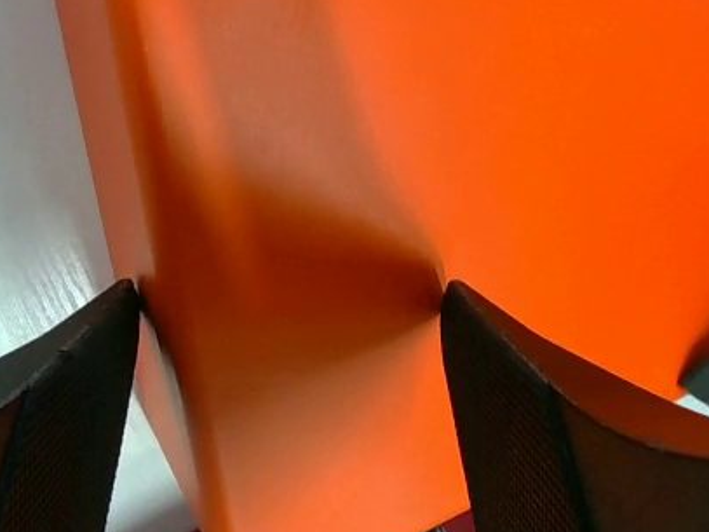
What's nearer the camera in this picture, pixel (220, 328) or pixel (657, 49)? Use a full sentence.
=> Comparing pixel (220, 328) with pixel (657, 49), the nearer to the camera is pixel (220, 328).
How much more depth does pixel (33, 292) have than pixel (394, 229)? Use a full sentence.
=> Along the depth axis, pixel (33, 292) lies beyond pixel (394, 229) by 2.9 cm.
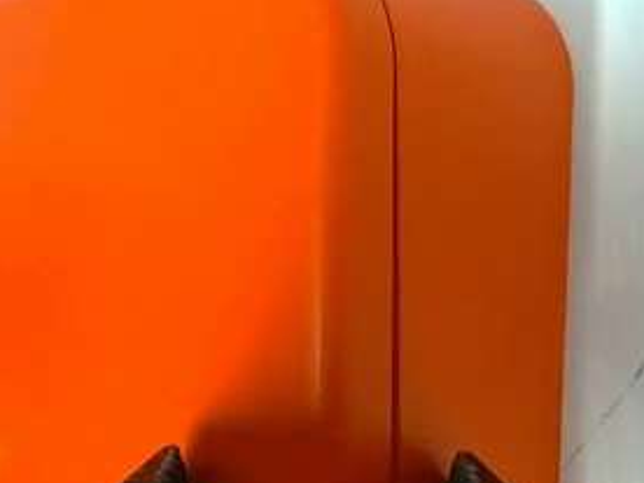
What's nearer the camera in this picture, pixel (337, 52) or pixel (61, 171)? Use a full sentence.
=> Comparing pixel (337, 52) with pixel (61, 171), the nearer to the camera is pixel (337, 52).
